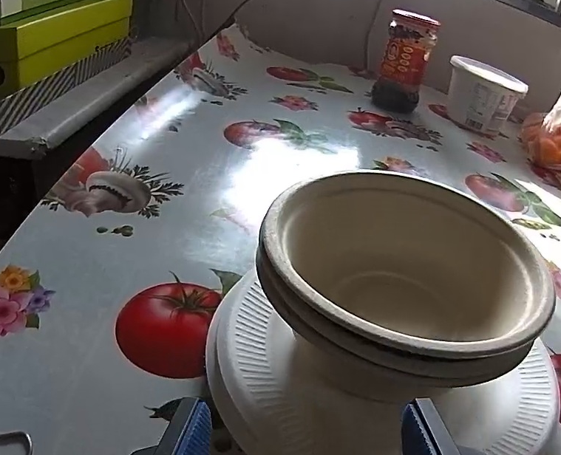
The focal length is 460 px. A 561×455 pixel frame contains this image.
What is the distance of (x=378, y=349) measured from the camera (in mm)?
145

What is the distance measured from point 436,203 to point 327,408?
0.125 meters

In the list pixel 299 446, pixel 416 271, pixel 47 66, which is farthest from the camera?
pixel 47 66

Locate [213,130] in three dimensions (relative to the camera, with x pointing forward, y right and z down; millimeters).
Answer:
(437, -65, -96)

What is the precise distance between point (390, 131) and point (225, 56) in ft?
0.868

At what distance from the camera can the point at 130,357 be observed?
0.212m

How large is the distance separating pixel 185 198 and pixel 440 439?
275 mm

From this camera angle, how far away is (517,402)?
187 mm

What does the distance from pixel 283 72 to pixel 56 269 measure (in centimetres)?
50.0

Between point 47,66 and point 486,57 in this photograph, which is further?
point 486,57

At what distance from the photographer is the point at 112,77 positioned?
22.19 inches

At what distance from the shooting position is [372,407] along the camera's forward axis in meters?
0.186

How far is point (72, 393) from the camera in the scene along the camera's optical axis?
0.617ft

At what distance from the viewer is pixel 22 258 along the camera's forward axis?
0.826 feet

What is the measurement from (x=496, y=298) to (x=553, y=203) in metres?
0.331

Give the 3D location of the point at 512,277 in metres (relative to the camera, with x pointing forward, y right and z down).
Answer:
(0.197, 0.111, 0.021)

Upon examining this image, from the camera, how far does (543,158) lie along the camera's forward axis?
0.531m

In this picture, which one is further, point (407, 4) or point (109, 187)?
point (407, 4)

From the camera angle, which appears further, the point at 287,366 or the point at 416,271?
the point at 416,271

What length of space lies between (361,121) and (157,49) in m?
0.393

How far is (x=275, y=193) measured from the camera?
35.7cm

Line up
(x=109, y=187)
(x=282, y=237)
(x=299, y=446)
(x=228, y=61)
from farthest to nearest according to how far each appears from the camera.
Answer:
(x=228, y=61) > (x=109, y=187) > (x=282, y=237) > (x=299, y=446)

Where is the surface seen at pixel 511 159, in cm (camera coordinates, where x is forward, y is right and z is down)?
(53.8, 29.9, -9.8)
